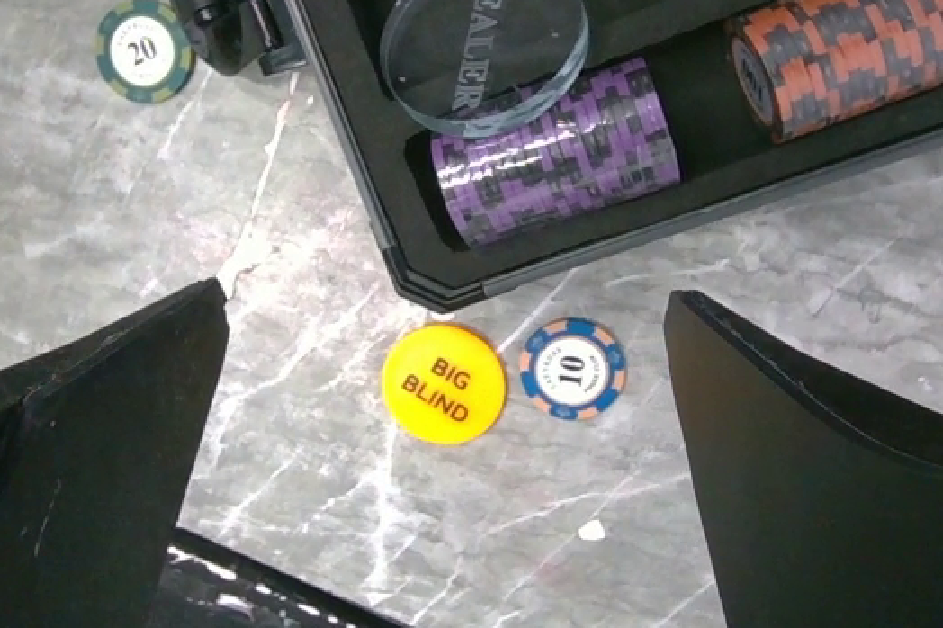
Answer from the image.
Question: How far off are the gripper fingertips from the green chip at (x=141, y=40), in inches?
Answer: 8.3

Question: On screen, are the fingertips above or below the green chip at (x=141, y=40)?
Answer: below

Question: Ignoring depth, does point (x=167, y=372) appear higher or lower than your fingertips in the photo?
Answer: lower

